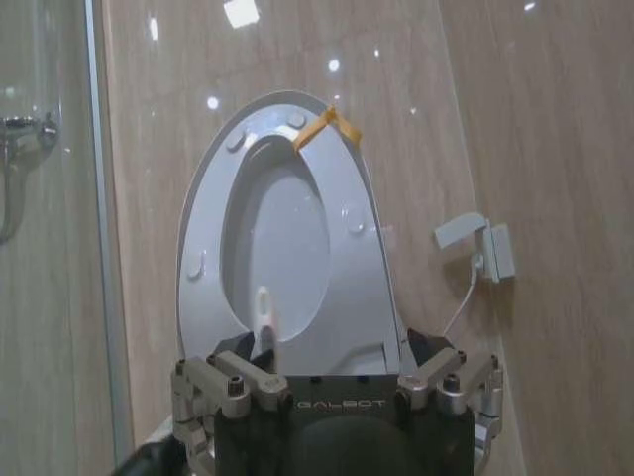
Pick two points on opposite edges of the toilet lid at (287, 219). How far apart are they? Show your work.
Physical size ≈ 36.6 cm
Opposite edges: (179, 240), (371, 203)
Size in the image = √((371 - 179)² + (240 - 203)²) = 196 px
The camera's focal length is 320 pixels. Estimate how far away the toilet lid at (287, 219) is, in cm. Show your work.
Distance from the camera = focal length × physical size / size in the image = 320 × 36.6 / 196 = 59.8 cm
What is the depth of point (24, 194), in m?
1.03
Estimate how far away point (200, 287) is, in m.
0.56
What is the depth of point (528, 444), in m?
0.70
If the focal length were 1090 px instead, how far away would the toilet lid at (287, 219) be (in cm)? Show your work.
Distance from the camera = focal length × physical size / size in the image = 1090 × 36.6 / 196 = 203.5 cm
